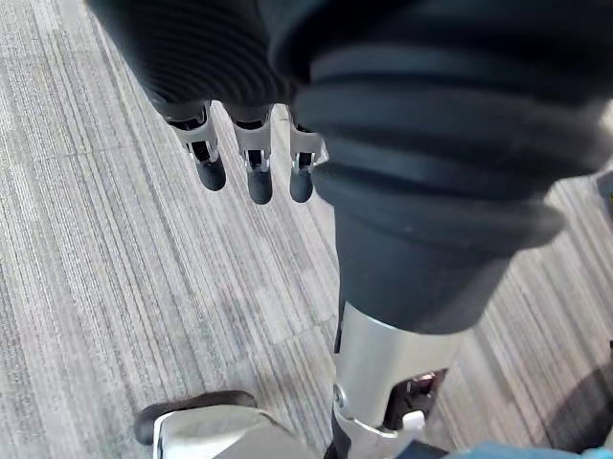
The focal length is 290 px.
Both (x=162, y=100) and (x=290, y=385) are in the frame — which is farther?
(x=290, y=385)

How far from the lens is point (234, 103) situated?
0.083 metres

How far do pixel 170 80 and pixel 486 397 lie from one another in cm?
84.3

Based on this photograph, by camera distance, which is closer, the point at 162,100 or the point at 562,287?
the point at 162,100

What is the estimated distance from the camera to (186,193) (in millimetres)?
562

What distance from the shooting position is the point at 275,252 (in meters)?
0.589

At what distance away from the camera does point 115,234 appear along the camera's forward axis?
50.4cm

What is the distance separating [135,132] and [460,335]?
2.154 ft

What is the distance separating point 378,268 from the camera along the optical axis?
0.211 ft

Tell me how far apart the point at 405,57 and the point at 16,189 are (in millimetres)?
657

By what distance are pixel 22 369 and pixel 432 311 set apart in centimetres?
59.3

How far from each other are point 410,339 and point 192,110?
0.319ft

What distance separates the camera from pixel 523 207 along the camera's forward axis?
2.13 inches

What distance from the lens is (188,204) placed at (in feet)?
1.831

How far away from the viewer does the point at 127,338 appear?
18.48 inches

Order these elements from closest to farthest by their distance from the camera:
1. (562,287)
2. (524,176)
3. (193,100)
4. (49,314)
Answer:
(524,176) < (193,100) < (49,314) < (562,287)

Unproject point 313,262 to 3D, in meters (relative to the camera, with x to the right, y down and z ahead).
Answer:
(-0.001, 0.052, 0.612)

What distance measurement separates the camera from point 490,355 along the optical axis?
2.326ft

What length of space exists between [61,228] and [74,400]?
26.8 centimetres

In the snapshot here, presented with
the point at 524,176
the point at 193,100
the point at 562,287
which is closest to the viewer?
the point at 524,176

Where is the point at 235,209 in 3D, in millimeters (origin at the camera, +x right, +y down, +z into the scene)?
(-159, -56, 586)

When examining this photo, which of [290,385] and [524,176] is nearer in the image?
[524,176]

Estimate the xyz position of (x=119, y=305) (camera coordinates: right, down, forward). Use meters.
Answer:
(-0.318, 0.111, 0.477)
